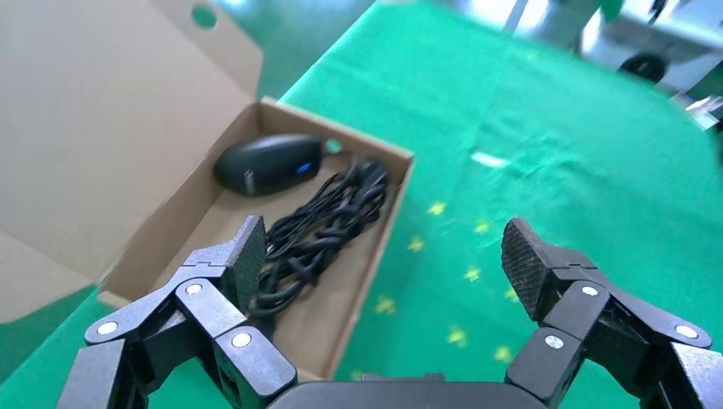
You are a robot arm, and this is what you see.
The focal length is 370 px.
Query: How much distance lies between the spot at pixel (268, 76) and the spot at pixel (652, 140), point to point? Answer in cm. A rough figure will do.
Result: 145 cm
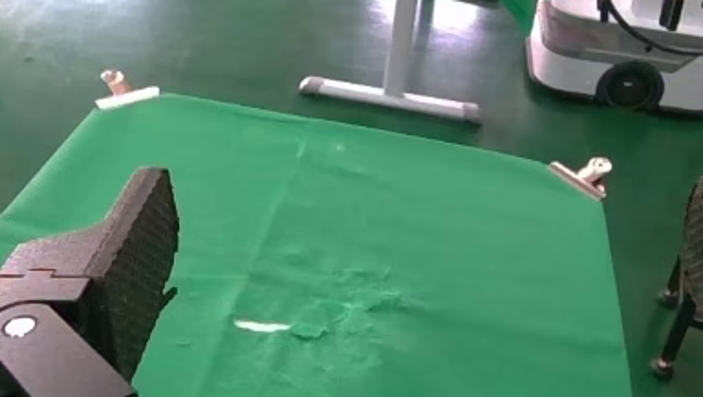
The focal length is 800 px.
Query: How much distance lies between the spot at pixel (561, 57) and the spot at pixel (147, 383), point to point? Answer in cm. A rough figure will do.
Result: 201 cm
